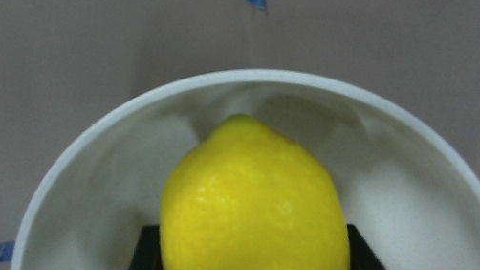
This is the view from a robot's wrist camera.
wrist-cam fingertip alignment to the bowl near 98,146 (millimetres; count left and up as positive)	57, 34
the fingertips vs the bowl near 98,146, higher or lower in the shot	lower
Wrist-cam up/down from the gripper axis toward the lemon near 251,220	up
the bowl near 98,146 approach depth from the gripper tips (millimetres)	15
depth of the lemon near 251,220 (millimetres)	128
